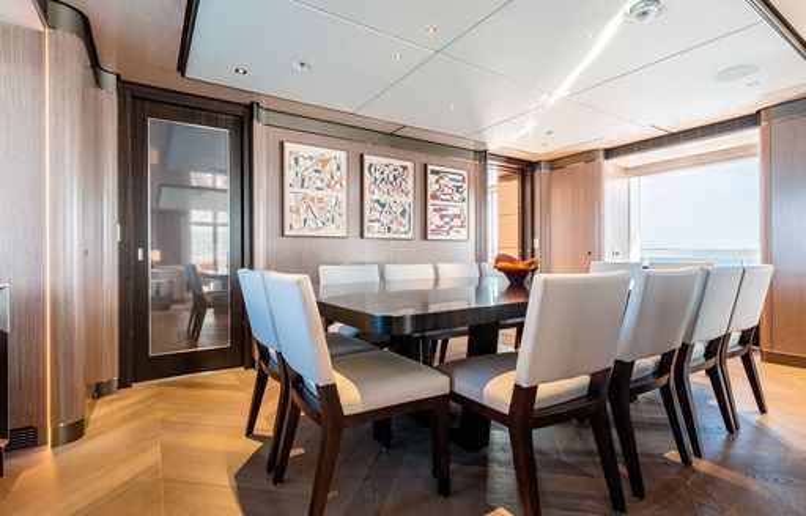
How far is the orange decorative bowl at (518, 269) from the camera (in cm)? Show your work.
Opposite edges: (493, 264), (537, 269)
Real span ~ 29.3 cm
Apparent span = sqrt((537 - 493)**2 + (269 - 264)**2) = 44 px
Focal length ~ 410 px
Distance from the camera = focal length * real span / apparent span = 410 * 29.3 / 44 = 273.0 cm
